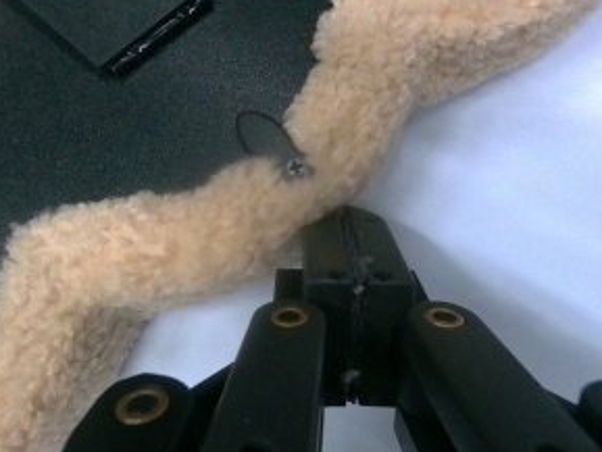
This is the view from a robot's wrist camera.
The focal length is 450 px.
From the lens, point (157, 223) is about 10.5 cm away.
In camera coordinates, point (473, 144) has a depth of 11.9 cm.
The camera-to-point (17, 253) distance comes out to 11.5 cm.
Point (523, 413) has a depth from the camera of 5.3 cm.
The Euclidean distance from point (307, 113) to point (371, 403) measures 6.3 cm.
